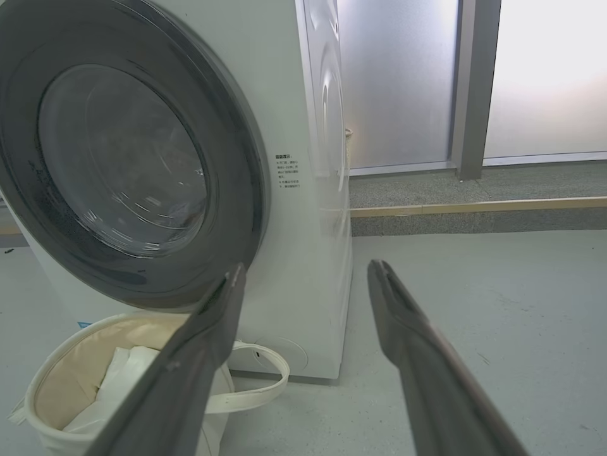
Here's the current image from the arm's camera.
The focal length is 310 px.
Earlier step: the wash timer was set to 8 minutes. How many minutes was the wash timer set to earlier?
The wash timer was set to 8 minutes.
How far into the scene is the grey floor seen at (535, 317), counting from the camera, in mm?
755 millimeters
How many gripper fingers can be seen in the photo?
Two gripper fingers can be seen.
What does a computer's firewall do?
A firewall monitors network traffic and blocks connections that aren't allowed.
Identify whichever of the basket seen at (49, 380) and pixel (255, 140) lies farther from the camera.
The basket seen at (49, 380)
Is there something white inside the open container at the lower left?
Yes, something white is lying inside it.
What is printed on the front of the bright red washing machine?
The washing machine is white rather than red, and it has small dark text printed on its front.
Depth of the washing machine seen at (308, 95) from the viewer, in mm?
402 millimeters
